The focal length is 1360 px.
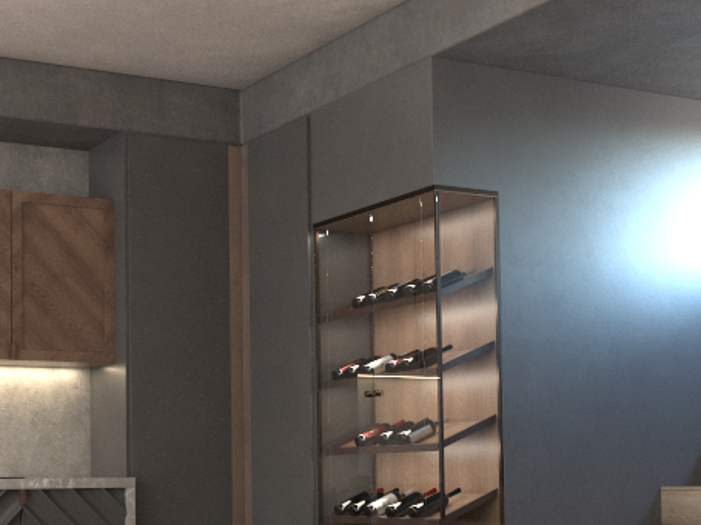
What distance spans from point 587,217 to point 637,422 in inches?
38.4

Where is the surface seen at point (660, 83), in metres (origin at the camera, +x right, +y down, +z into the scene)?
(1.43, -0.82, 6.63)

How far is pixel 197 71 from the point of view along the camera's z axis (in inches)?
282

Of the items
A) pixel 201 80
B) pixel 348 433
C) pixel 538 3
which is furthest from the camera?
pixel 201 80

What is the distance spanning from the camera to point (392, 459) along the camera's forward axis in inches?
240

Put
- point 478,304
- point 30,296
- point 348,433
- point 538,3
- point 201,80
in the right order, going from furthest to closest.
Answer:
point 201,80 → point 30,296 → point 348,433 → point 478,304 → point 538,3

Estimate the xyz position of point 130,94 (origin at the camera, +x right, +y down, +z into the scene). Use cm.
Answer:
(-115, -87, 715)

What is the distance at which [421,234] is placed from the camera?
238 inches

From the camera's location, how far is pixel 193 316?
7.14 m

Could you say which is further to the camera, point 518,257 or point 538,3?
point 518,257

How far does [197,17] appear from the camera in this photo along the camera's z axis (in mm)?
6360

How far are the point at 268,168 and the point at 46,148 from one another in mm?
1243

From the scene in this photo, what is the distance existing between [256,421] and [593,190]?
2072 millimetres

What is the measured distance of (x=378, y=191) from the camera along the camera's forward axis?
6331mm

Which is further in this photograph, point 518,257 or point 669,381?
point 669,381

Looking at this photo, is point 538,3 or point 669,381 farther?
point 669,381

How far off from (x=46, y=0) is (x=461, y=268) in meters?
2.17

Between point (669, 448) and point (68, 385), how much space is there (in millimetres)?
3109

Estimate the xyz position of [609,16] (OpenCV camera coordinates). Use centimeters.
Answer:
(101, -96, 565)

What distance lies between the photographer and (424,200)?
19.8 ft

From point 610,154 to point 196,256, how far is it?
2.16 metres

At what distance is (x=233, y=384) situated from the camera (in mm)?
7214

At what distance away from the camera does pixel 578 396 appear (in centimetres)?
626
